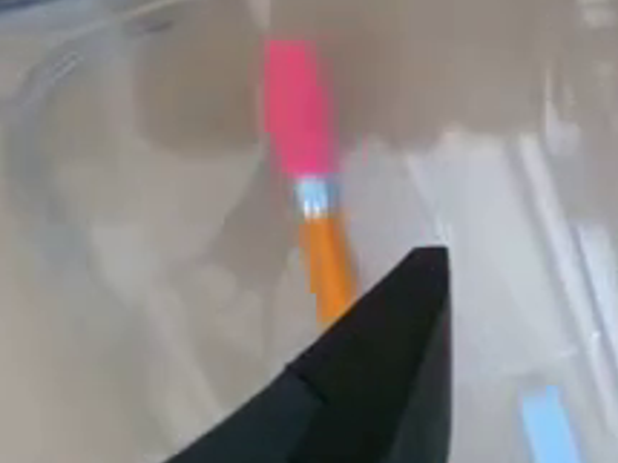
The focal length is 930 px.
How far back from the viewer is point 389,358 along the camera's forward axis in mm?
78

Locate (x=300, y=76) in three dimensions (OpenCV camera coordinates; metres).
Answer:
(-0.001, -0.030, 0.178)

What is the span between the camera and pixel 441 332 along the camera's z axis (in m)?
0.09

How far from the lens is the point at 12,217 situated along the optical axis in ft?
0.63

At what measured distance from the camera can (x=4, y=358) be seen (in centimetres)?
20.2

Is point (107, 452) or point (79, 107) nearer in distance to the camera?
point (79, 107)

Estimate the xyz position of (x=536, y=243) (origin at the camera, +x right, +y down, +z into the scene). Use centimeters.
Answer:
(4.6, 0.2, 18.5)

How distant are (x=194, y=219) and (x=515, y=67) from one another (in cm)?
6.9

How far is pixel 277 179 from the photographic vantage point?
18.5 cm

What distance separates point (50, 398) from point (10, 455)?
0.053ft

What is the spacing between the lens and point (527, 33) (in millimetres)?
172

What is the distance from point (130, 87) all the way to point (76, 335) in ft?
0.17

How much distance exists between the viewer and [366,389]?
7.3 cm

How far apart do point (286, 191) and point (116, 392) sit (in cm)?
5.6

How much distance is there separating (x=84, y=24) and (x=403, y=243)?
0.07 meters

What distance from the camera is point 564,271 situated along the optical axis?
0.19m

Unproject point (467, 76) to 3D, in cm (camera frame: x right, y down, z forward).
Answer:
(3.0, -3.0, 17.6)

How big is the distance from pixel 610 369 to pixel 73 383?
111mm

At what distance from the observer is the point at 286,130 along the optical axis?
0.596 ft
